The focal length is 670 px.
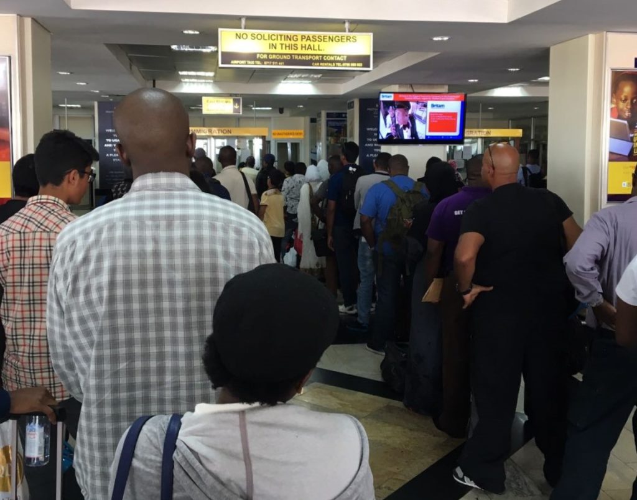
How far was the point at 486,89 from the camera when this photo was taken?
40.8 ft

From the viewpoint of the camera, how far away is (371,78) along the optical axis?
415 inches

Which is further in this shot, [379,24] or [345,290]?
[345,290]

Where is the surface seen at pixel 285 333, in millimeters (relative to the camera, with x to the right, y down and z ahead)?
(-53, 133, 1063)

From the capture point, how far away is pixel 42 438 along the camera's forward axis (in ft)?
7.36

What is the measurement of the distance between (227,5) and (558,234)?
3552mm

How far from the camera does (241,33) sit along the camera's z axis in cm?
580

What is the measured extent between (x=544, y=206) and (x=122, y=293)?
224 cm

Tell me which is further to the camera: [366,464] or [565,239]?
[565,239]

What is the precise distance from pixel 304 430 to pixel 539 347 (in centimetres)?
231

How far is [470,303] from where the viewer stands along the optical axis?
327 cm

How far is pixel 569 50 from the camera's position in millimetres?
6539

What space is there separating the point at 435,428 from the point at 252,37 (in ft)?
12.0

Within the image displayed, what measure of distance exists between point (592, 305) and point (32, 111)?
183 inches

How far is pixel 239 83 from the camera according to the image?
1338cm

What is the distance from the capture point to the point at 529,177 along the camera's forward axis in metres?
11.2

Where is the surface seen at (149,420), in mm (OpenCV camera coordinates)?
(-288, 290, 1133)

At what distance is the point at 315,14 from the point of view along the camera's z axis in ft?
18.3

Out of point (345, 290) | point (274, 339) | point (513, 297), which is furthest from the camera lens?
point (345, 290)

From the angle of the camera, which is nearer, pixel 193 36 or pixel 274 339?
pixel 274 339

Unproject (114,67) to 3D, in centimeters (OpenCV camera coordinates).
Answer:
(-283, -254, 924)

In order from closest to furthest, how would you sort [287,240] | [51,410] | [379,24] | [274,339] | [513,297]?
[274,339]
[51,410]
[513,297]
[379,24]
[287,240]

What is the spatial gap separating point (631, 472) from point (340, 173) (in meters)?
4.00
